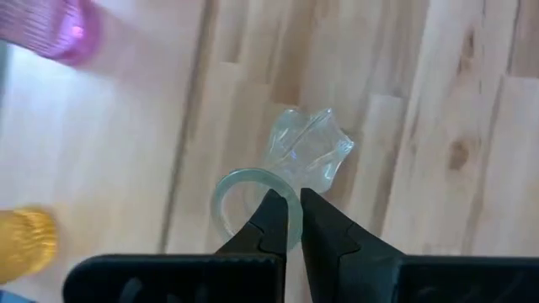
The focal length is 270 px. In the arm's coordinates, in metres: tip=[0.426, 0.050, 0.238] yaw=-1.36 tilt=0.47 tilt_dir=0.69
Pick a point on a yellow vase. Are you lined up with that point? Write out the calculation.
Yellow vase: pixel (29, 236)
Spot straight below the gripper: (324, 180)
Offset right in the image: about -0.242 m
Offset up in the image: about -0.042 m
Image right, in the arm's axes = (cos(yaw), sin(yaw)) = (cos(-1.36), sin(-1.36)) = (0.209, -0.978)
Image up, in the arm's axes = (-sin(yaw), cos(yaw)) = (0.978, 0.209)
Move = offset right * image right + offset up * image up = -0.242 * (0.209, -0.978) + (-0.042) * (0.978, 0.209) = (-0.092, 0.228) m
New position = tip + move = (0.426, 0.050) + (-0.092, 0.228) = (0.334, 0.278) m
Distance to move = sqrt((-0.092)^2 + 0.228^2) = 0.246 m
Lined up (within 0.02 m)? 0.246 >= 0.02, so no
